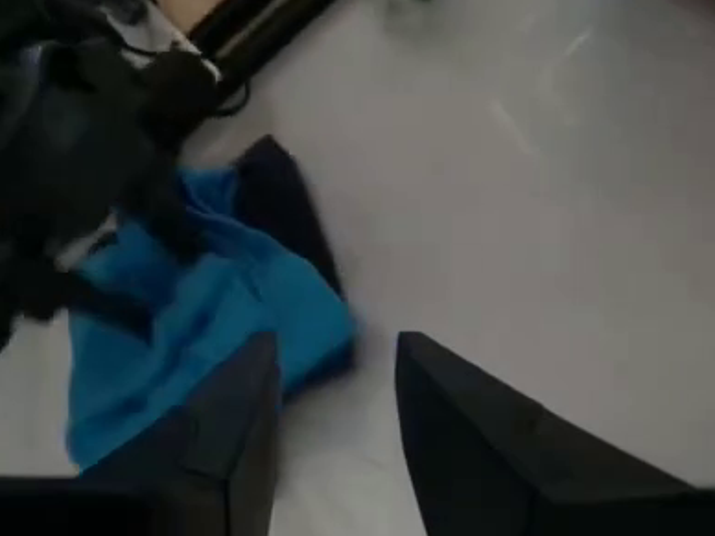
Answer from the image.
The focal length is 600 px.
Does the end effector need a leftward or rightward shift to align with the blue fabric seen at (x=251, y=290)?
left

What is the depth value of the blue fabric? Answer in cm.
31.5

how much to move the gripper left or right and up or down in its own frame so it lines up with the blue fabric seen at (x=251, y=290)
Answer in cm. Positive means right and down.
[-2.5, 7.3]

